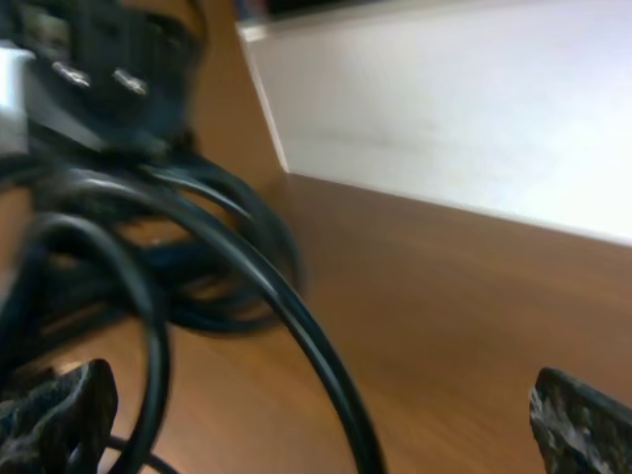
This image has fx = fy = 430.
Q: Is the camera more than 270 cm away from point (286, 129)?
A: No.
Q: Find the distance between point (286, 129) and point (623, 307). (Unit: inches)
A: Straight line: 34.2 in.
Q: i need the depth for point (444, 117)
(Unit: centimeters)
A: The depth is 77.3 cm.
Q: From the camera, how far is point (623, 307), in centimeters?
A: Point (623, 307) sits about 55.0 cm away.
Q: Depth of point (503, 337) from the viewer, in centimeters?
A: It's about 56.2 cm away.
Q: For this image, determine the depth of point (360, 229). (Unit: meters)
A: Looks like 0.888 m.
